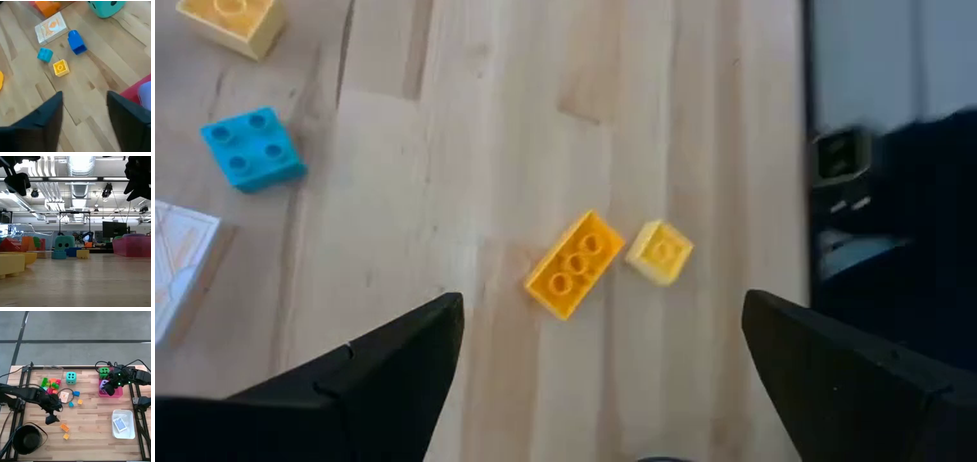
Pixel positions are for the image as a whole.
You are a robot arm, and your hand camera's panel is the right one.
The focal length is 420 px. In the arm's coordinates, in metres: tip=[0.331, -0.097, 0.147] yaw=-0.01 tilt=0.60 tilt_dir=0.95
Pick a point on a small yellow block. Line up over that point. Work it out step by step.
Small yellow block: at (660, 251)
Going straight down, the gripper lands at: (492, 299)
Error right in the picture: about 0.109 m
Error up in the picture: about 0.031 m
Picture right, in the arm's axes = (cos(yaw), sin(yaw)) = (cos(-0.01), sin(-0.01)) = (1.000, -0.010)
Picture up, in the arm's axes = (-sin(yaw), cos(yaw)) = (0.010, 1.000)
Move = error right * picture right + error up * picture up = 0.109 * (1.000, -0.010) + 0.031 * (0.010, 1.000) = (0.109, 0.030) m
Target = tip + move = (0.331, -0.097) + (0.109, 0.030) = (0.440, -0.067) m
Length of the move = sqrt(0.109^2 + 0.030^2) = 0.113 m
Lined up already (within 0.02 m)? 0.113 >= 0.02, so no
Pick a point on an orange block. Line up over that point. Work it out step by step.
Orange block: at (575, 265)
Going straight down, the gripper lands at: (492, 299)
Error right in the picture: about 0.048 m
Error up in the picture: about 0.020 m
Picture right, in the arm's axes = (cos(yaw), sin(yaw)) = (cos(-0.01), sin(-0.01)) = (1.000, -0.010)
Picture up, in the arm's axes = (-sin(yaw), cos(yaw)) = (0.010, 1.000)
Move = error right * picture right + error up * picture up = 0.048 * (1.000, -0.010) + 0.020 * (0.010, 1.000) = (0.048, 0.020) m
Target = tip + move = (0.331, -0.097) + (0.048, 0.020) = (0.379, -0.077) m
Length of the move = sqrt(0.048^2 + 0.020^2) = 0.052 m
Lined up already (within 0.02 m)? 0.052 >= 0.02, so no
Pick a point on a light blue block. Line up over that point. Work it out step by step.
Light blue block: at (252, 147)
Going straight down, the gripper lands at: (492, 299)
Error right in the picture: about -0.125 m
Error up in the picture: about 0.076 m
Picture right, in the arm's axes = (cos(yaw), sin(yaw)) = (cos(-0.01), sin(-0.01)) = (1.000, -0.010)
Picture up, in the arm's axes = (-sin(yaw), cos(yaw)) = (0.010, 1.000)
Move = error right * picture right + error up * picture up = -0.125 * (1.000, -0.010) + 0.076 * (0.010, 1.000) = (-0.124, 0.077) m
Target = tip + move = (0.331, -0.097) + (-0.124, 0.077) = (0.207, -0.020) m
Length of the move = sqrt((-0.124)^2 + 0.077^2) = 0.146 m
Lined up already (within 0.02 m)? 0.146 >= 0.02, so no
